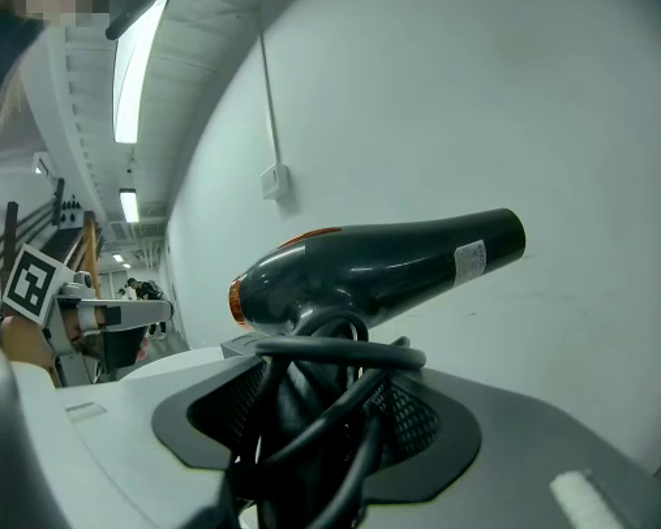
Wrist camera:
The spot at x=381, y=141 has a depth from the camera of 35.6cm.
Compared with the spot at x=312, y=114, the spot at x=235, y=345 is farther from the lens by 18.7cm.
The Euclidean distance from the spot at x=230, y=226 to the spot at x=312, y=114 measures 64.4cm.
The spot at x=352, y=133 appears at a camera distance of 39.3cm.
